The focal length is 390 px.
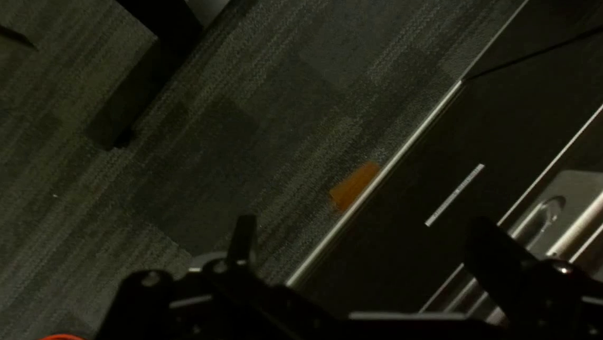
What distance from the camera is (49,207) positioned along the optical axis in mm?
905

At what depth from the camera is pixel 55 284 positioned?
36.26 inches

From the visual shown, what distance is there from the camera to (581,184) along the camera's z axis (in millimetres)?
273

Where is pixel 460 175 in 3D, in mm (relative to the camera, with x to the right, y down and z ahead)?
(191, 7, 472)

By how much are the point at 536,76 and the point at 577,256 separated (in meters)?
0.308

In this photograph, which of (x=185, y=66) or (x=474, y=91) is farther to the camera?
(x=185, y=66)

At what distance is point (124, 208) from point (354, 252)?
0.586m

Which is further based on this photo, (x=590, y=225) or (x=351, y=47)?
(x=351, y=47)

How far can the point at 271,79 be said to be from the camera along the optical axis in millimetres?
901

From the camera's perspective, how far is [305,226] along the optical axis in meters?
0.934

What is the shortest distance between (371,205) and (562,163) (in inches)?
16.36

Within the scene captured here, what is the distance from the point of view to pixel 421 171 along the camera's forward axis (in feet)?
2.018

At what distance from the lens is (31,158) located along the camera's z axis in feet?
2.932

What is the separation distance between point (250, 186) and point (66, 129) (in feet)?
1.470

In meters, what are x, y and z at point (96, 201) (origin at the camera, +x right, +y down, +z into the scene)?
(-0.489, 0.076, 0.908)

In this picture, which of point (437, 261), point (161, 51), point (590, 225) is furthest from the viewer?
point (161, 51)

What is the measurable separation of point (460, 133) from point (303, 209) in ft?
1.458

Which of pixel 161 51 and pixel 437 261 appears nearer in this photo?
pixel 437 261

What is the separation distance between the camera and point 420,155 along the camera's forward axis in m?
0.692

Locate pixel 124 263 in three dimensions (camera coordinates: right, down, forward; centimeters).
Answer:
(-42.8, 22.7, 92.4)

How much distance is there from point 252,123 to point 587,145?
2.272 ft

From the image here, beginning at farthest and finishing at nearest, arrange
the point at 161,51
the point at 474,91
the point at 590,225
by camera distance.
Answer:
the point at 161,51, the point at 474,91, the point at 590,225

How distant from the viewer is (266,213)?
928mm
